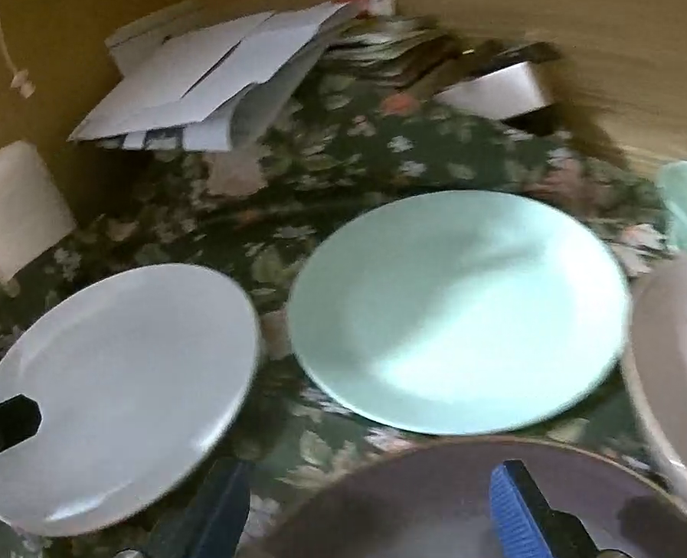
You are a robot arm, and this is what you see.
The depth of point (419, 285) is 272 millimetres.
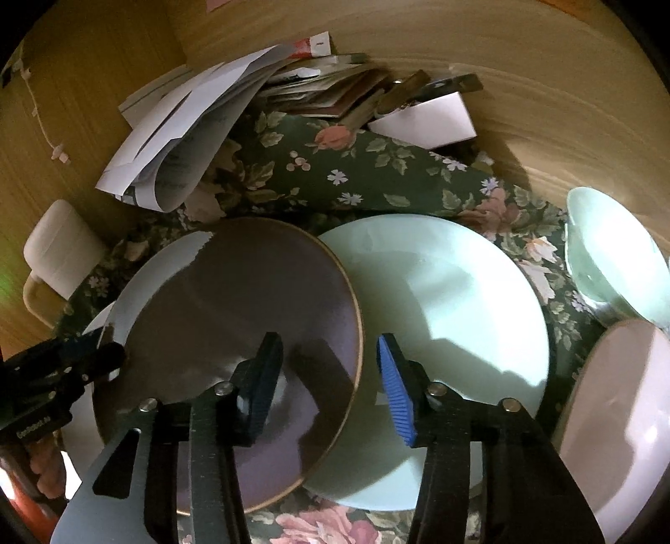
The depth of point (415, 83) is 131 millimetres.
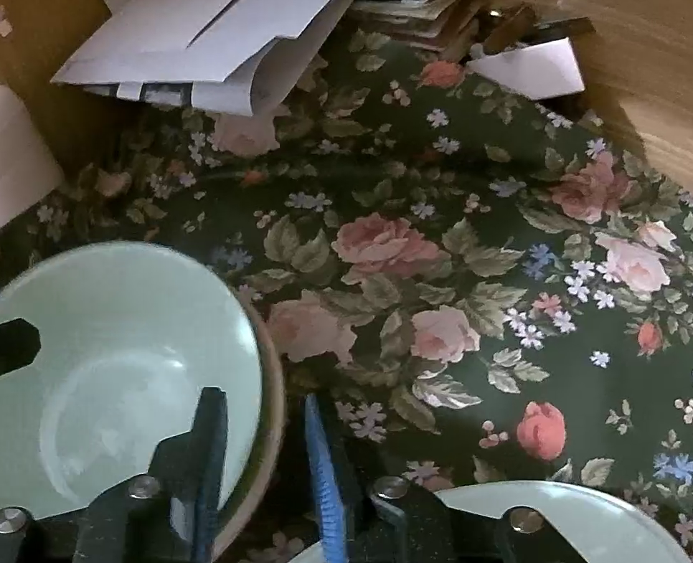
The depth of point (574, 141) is 231 millimetres.
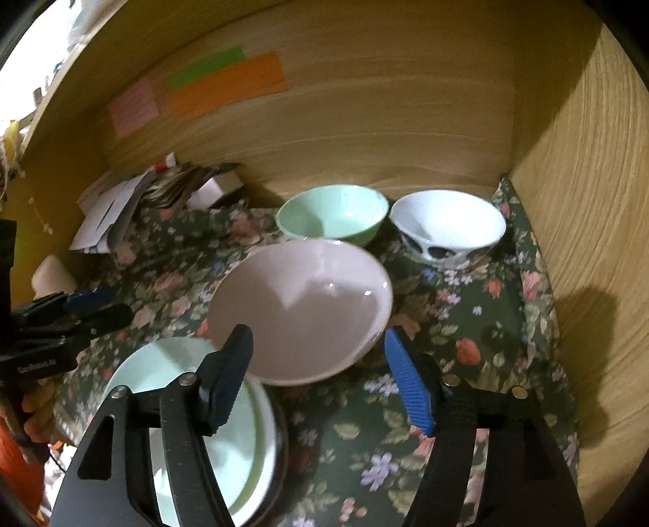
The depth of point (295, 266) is 261 millimetres.
